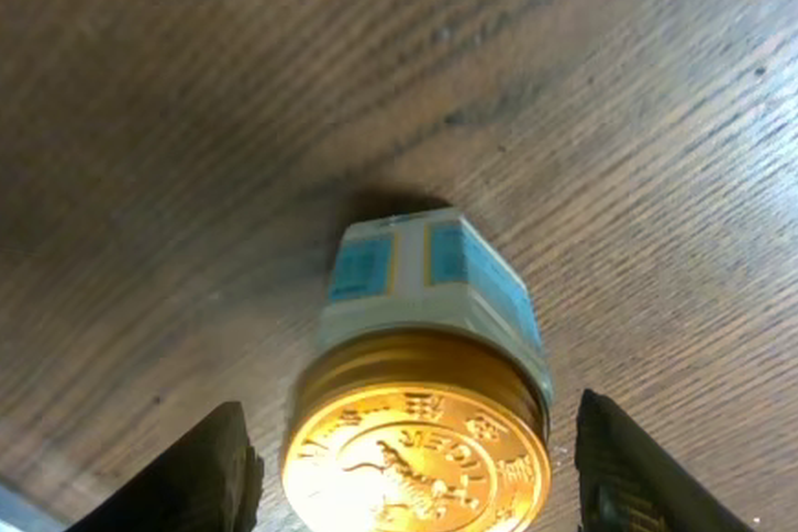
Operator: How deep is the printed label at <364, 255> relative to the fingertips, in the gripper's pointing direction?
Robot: ~29 mm
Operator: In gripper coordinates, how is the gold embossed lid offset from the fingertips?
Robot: 5 mm right, 0 mm down, 5 mm back
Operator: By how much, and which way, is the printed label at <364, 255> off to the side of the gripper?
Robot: 5 mm left
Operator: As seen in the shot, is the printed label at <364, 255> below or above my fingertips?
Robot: above
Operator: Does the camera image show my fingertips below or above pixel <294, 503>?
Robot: above
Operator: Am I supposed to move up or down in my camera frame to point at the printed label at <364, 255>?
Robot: up
